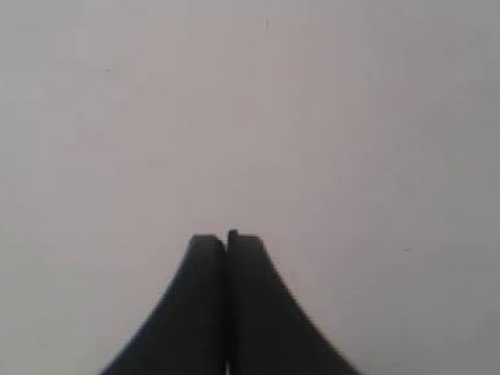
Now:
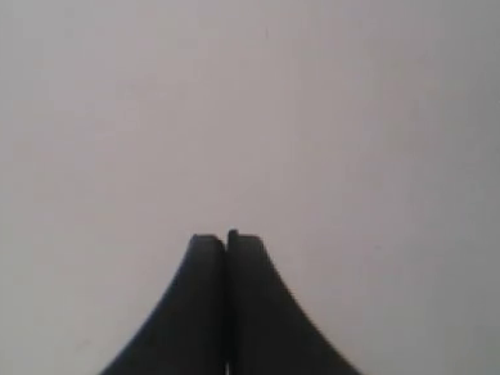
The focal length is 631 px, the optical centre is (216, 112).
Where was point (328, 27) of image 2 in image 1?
[335, 12]
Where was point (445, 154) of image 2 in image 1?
[485, 143]
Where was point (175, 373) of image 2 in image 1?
on the gripper
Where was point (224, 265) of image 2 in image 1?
on the gripper
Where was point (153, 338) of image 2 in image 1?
on the gripper
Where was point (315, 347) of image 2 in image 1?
on the gripper
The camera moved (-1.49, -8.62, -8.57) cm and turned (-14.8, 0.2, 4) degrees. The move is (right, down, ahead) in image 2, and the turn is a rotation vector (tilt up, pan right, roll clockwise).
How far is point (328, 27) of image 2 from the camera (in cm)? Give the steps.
In image 1: (335, 12)
Lens distortion: small
Without the rotation = (335, 12) rotated by (14.8, -0.2, -4) degrees = (328, -175)
Parallax in y = -175 - 27 = -202 px
Pixels from centre = -175 - 112 = -287 px
Depth = (focal length * move down - pixels from centre * move ahead) / parallax = (631 * (-8.62) - (-287) * (-8.57)) / (-202) = (-5439.22 - 2459.59) / (-202) = -7898.81 / (-202) = 39.1 cm
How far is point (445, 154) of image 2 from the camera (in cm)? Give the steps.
In image 1: (485, 143)
Lens distortion: small
Without the rotation = (485, 143) rotated by (14.8, -0.2, -4) degrees = (485, -41)
Parallax in y = -41 - 154 = -195 px
Pixels from centre = -41 - 112 = -153 px
Depth = (focal length * move down - pixels from centre * move ahead) / parallax = (631 * (-8.62) - (-153) * (-8.57)) / (-195) = (-5439.22 - 1311.21) / (-195) = -6750.43 / (-195) = 34.6 cm
